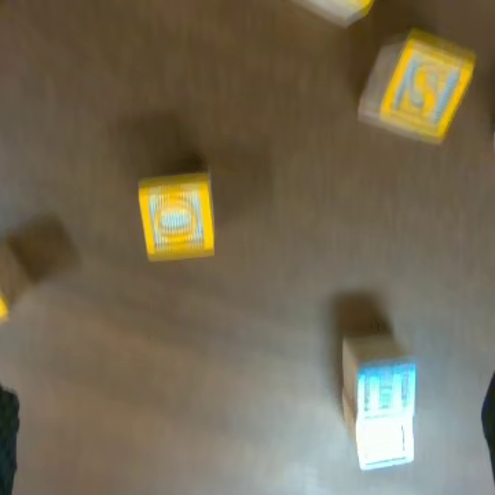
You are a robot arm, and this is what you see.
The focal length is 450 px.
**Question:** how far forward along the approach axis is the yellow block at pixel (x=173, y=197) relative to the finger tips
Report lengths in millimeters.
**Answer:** 113 millimeters

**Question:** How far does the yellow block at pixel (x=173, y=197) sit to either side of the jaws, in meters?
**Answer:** left 0.027 meters

